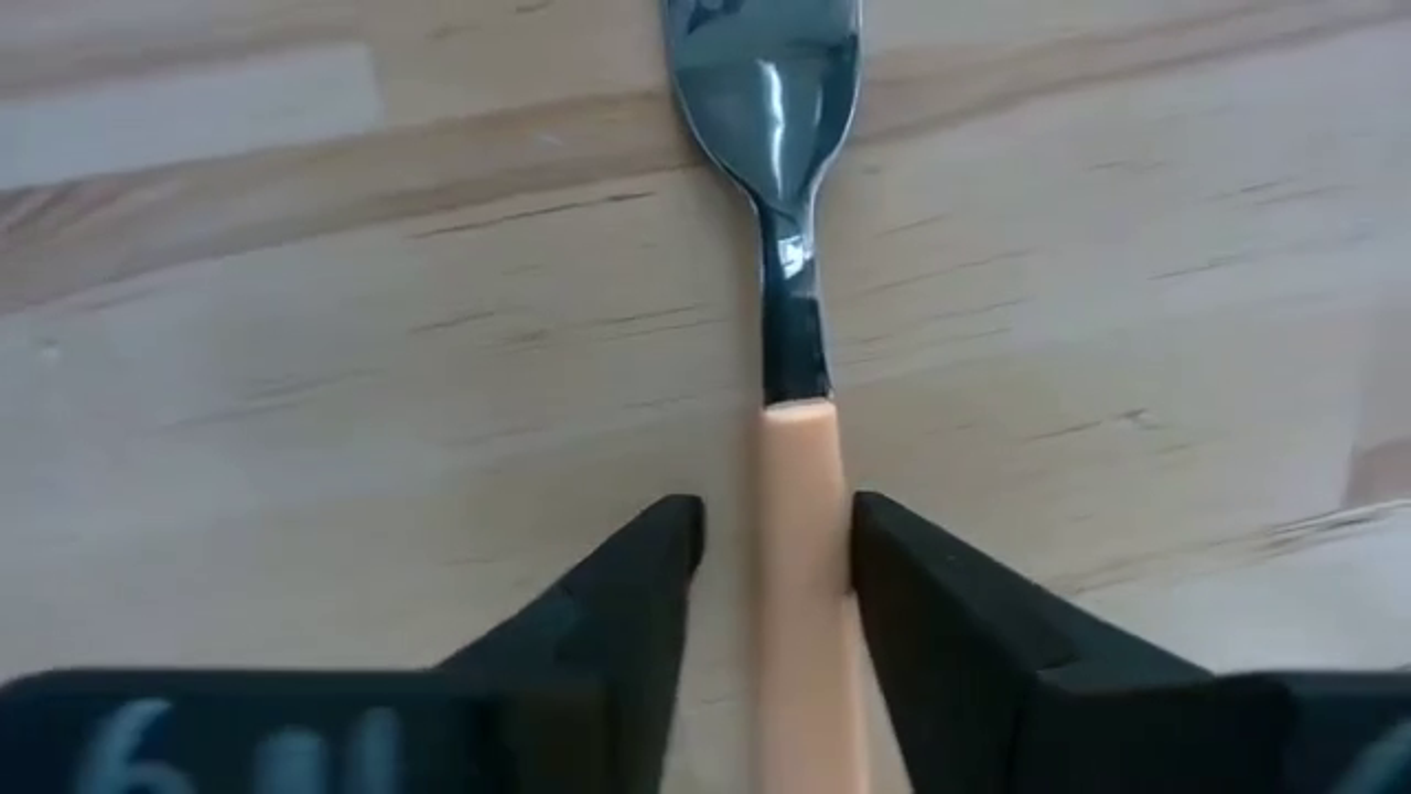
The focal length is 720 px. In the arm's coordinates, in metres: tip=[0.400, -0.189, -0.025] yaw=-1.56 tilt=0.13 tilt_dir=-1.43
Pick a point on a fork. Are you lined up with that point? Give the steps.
Fork: pixel (788, 444)
Spot straight below the gripper: (776, 527)
Gap right in the image ~ -0.003 m
Gap up in the image ~ 0.020 m
Image right, in the arm's axes = (cos(yaw), sin(yaw)) = (cos(-1.56), sin(-1.56)) = (0.011, -1.000)
Image up, in the arm's axes = (-sin(yaw), cos(yaw)) = (1.000, 0.011)
Move = gap right * image right + gap up * image up = -0.003 * (0.011, -1.000) + 0.020 * (1.000, 0.011) = (0.020, 0.003) m
Goal = tip + move = (0.400, -0.189) + (0.020, 0.003) = (0.420, -0.186) m
Distance to move = sqrt(0.020**2 + 0.003**2) = 0.02022 m
Lined up (within 0.02 m)? 0.02022 >= 0.02, so no
